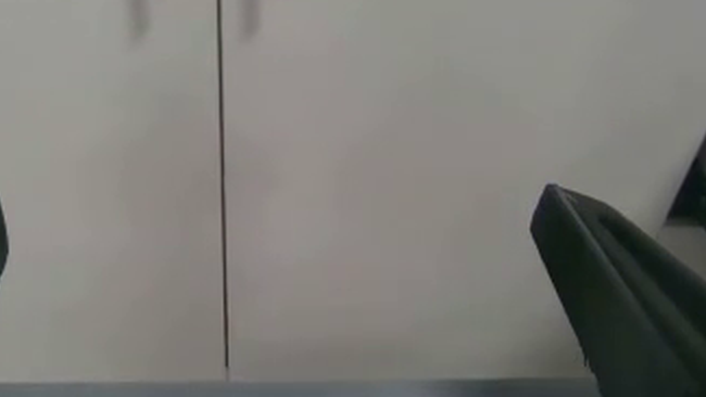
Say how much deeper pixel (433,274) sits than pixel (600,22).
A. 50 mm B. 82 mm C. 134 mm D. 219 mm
C. 134 mm
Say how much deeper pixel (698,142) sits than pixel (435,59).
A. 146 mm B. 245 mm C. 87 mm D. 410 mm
C. 87 mm
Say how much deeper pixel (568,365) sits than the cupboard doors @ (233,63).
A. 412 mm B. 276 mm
B. 276 mm
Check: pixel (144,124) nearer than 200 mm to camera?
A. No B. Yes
A. No
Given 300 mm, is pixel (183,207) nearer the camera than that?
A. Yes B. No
B. No
